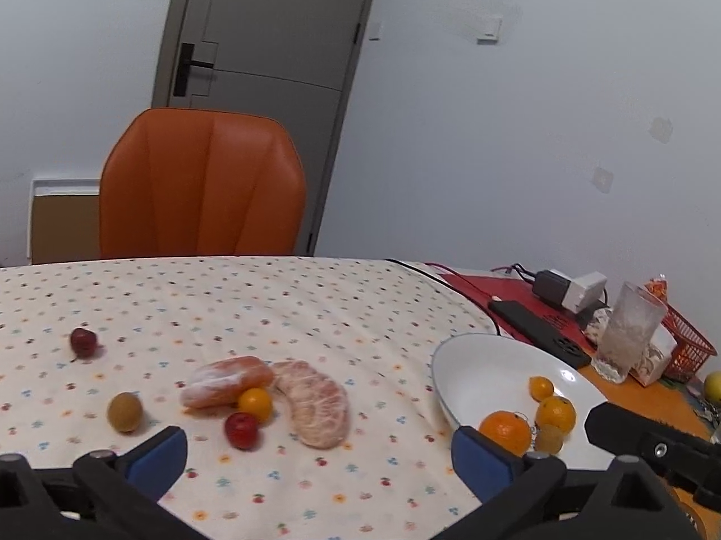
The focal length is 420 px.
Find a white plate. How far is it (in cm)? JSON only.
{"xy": [478, 372], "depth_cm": 38.5}
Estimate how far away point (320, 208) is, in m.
2.052
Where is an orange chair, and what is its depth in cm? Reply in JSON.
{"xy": [200, 180], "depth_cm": 92.8}
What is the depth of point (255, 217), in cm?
95.6
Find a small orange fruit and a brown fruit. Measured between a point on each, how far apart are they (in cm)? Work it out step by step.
Small orange fruit: pixel (255, 402), depth: about 28.7 cm
Brown fruit: pixel (124, 411), depth: about 25.1 cm
Gap across the image: about 8.4 cm
Depth gap = 28.7 - 25.1 = 3.6 cm
Distance = sqrt(gap across the image^2 + depth gap^2) = sqrt(8.4^2 + 3.6^2) = 9.1 cm
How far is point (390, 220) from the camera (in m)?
1.565
